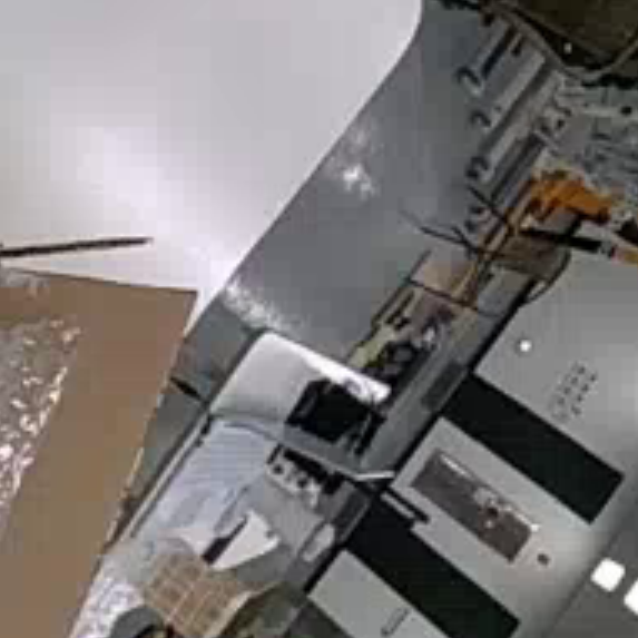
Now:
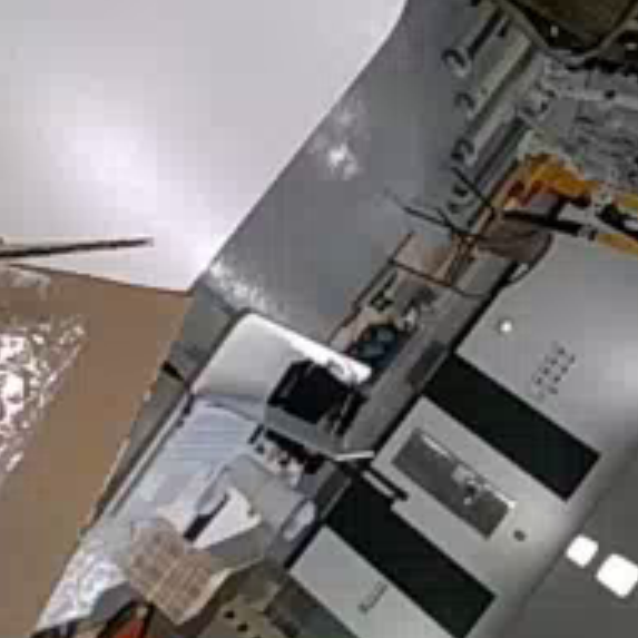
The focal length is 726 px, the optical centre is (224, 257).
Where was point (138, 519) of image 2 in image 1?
[157, 540]
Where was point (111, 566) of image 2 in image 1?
[129, 588]
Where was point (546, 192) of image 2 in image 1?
[563, 209]
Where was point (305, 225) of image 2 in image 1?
[321, 244]
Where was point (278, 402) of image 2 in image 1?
[297, 421]
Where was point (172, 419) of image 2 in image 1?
[190, 438]
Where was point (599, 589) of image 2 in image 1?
[628, 615]
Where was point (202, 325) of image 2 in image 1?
[220, 345]
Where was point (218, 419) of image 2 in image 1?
[237, 438]
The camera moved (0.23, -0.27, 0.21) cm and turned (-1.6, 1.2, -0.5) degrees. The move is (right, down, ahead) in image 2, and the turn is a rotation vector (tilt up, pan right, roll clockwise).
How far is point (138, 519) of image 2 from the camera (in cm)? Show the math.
In image 1: (157, 540)
Lens distortion: small
Without the rotation = (157, 540) rotated by (1.6, -1.2, 0.5) degrees = (140, 517)
Shift in x = 140 - 138 = 2 px, too small to triangulate
Depth ≈ 120.6 cm
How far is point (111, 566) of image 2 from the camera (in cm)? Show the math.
In image 1: (129, 588)
Lens distortion: small
Without the rotation = (129, 588) rotated by (1.6, -1.2, 0.5) degrees = (112, 564)
Shift in y = 564 - 566 = -2 px, too small to triangulate
Depth ≈ 123.9 cm
